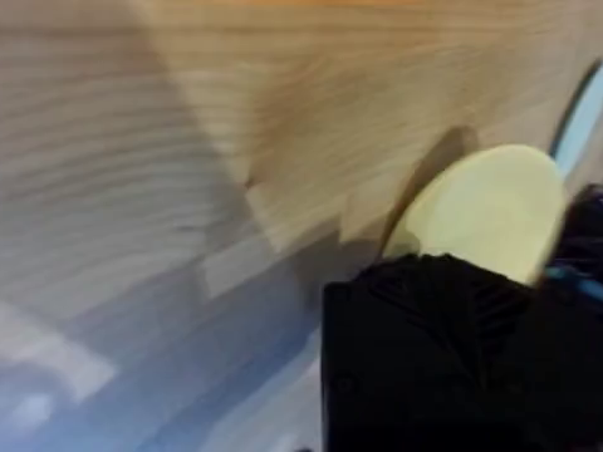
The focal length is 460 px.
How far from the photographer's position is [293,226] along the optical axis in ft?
0.456

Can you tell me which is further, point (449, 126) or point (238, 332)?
point (449, 126)

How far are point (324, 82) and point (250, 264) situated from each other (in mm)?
54

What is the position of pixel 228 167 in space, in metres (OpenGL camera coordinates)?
(-0.017, 0.014, -0.110)

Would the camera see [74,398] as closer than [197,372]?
Yes

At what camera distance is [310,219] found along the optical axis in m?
0.145

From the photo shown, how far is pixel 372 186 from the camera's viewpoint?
0.168m

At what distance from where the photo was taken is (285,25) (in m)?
0.108

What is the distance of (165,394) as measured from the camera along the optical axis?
0.122m

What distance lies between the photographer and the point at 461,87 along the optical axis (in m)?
0.195

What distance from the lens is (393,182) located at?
182 millimetres

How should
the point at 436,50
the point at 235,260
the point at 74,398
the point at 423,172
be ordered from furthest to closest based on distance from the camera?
the point at 423,172, the point at 436,50, the point at 235,260, the point at 74,398

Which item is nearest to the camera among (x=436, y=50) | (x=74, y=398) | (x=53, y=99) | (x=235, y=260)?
(x=53, y=99)

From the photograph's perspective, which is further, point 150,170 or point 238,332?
point 238,332

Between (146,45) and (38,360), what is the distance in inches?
2.48

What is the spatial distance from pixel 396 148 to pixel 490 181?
5.5cm

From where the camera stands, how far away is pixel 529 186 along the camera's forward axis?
0.679ft

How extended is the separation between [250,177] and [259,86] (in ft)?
0.074

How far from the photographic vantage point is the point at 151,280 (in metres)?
0.104

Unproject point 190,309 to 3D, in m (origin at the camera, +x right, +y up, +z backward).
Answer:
(-0.028, -0.021, -0.117)

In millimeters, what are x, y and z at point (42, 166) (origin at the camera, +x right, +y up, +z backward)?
(-43, 10, -77)

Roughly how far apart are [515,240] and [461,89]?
3.09 inches

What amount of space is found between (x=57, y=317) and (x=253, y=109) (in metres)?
0.061
